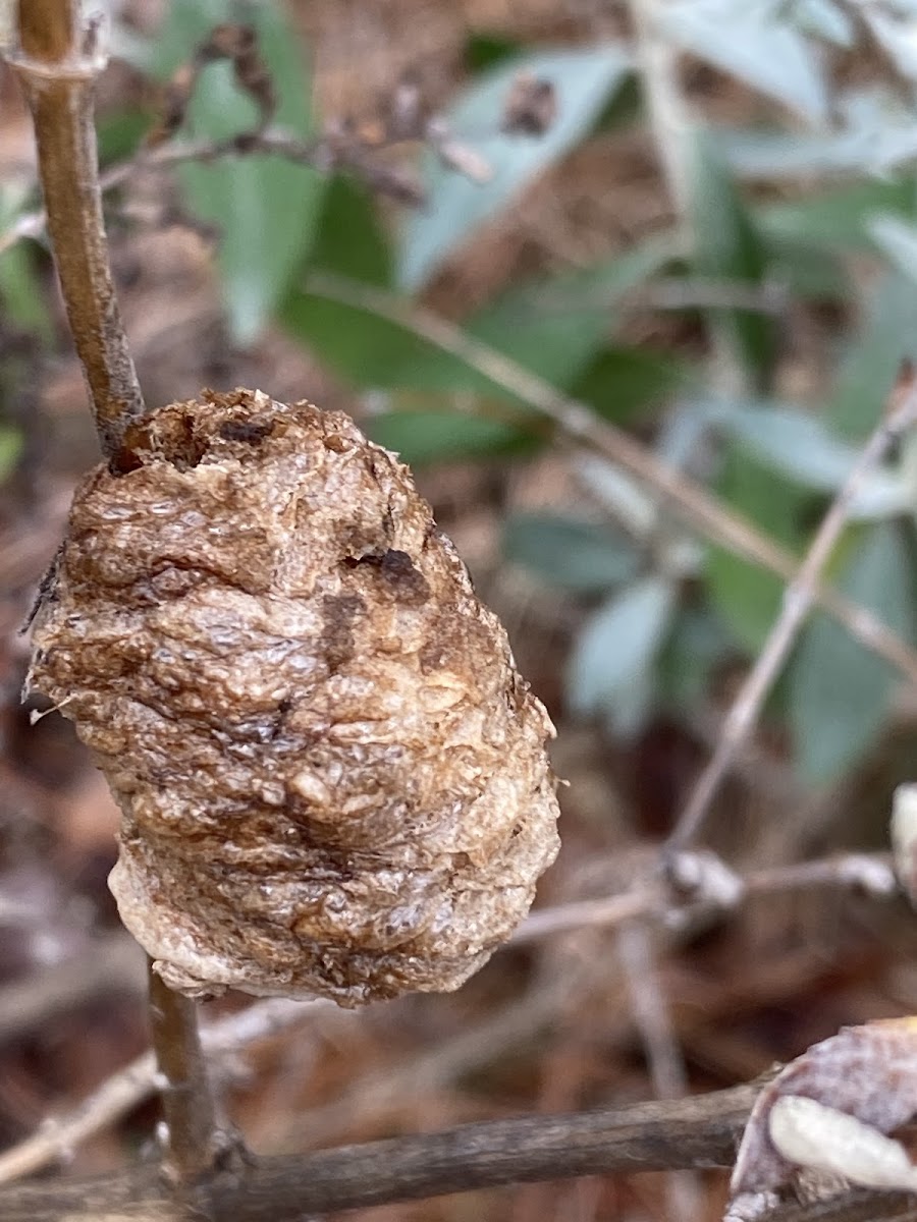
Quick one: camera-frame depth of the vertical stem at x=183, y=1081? Close to 8.7 centimeters.
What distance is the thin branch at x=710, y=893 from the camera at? 11.1 centimeters.
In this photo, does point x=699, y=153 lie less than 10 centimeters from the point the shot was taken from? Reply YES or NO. NO
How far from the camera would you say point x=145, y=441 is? Looks like 7.6 centimeters.
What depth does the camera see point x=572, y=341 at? I'd say 15.9 centimeters.
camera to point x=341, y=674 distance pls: Somewhere near 7.5 centimeters.
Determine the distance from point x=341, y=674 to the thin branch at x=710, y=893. Around 4.3 centimeters.
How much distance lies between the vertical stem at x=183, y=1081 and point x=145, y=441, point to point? About 2.8 centimeters apart.
